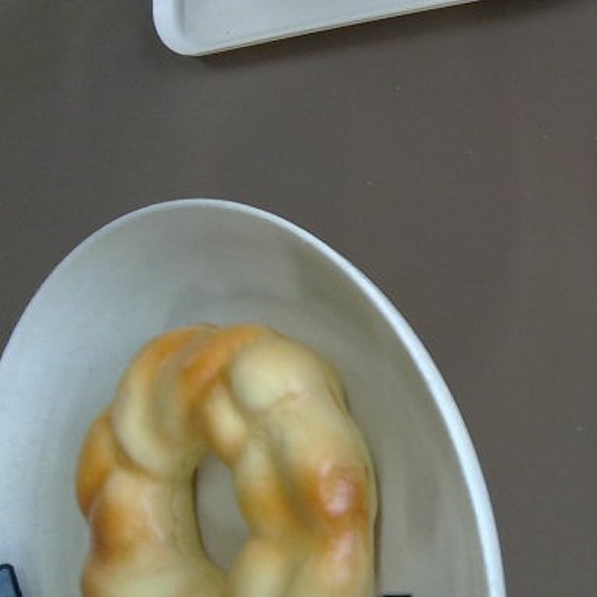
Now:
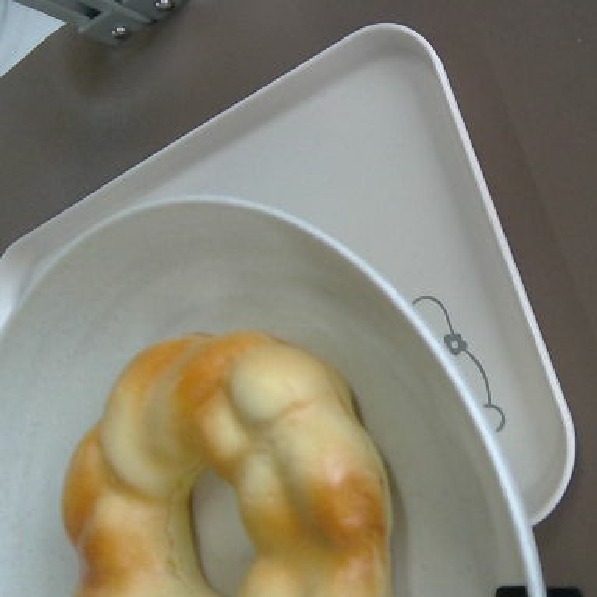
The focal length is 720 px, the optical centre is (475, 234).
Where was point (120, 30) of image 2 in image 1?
out of view
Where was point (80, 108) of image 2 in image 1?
out of view
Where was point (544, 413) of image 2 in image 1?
out of view
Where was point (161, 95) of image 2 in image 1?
out of view
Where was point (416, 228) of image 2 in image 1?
out of view
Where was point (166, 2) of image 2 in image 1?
out of view
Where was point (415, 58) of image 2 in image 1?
out of view
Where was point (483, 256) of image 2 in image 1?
out of view
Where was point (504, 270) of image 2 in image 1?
out of view
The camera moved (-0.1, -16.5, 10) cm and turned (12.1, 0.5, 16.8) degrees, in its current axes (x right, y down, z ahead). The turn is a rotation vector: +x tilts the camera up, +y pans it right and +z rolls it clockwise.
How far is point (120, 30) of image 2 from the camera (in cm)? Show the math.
Same point in image 1: out of view, so can't triangulate
Depth by eye: about 39.1 cm
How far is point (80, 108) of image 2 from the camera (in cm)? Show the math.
Same point in image 1: out of view, so can't triangulate
Depth by eye: about 41.6 cm
